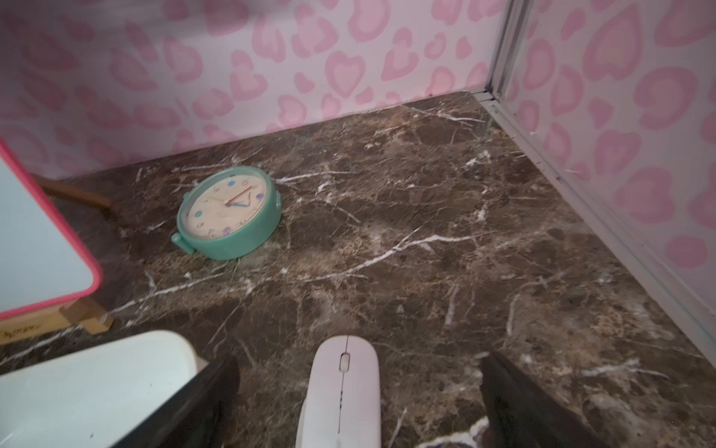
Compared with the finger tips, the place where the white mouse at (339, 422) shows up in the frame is lower.
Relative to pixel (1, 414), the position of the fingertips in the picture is higher.
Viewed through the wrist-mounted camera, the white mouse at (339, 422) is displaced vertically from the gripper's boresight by 0.112 metres down.
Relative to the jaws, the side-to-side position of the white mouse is 0.012 metres left.
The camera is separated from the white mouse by 0.181 metres.
